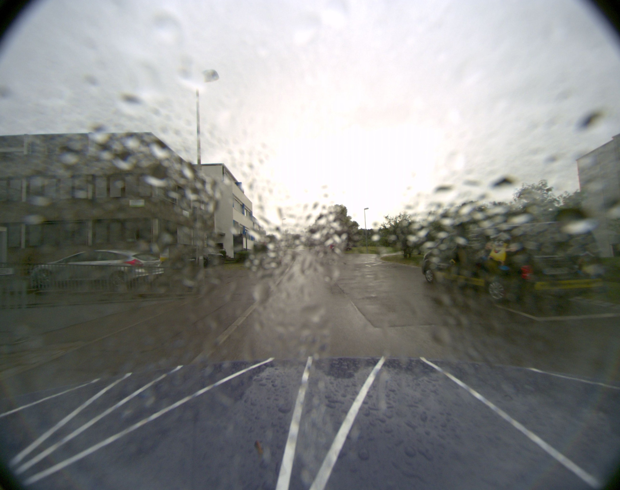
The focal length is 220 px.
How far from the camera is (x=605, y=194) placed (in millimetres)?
17062

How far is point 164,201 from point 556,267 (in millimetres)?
20550

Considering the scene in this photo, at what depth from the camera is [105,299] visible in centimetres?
711

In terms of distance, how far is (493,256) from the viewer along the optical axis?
5.20 meters

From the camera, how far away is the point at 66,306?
7062 mm

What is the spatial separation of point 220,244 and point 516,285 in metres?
25.6

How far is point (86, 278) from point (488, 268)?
13.1 m

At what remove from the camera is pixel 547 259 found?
4.43 meters

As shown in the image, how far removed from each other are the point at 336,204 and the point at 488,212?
36.8 m

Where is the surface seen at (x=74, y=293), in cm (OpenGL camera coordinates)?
(-851, -164, -783)

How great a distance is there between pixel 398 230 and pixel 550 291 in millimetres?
13553

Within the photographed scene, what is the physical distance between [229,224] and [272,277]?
16.5 meters

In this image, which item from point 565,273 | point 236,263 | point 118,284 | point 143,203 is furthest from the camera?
point 236,263

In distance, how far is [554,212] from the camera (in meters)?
6.97

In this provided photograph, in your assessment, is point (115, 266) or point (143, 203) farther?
point (143, 203)

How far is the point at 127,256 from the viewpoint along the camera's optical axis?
853 centimetres

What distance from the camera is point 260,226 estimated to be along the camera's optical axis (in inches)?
2359

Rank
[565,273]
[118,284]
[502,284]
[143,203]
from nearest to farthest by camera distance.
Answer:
[565,273]
[502,284]
[118,284]
[143,203]

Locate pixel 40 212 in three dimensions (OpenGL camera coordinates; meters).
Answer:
(-18.59, 2.41, -14.97)

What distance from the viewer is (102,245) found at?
1521 centimetres

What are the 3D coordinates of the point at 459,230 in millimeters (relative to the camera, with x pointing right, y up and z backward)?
(7180, 804, -10558)

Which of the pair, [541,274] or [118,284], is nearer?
[541,274]

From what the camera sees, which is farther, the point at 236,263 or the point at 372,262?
the point at 236,263
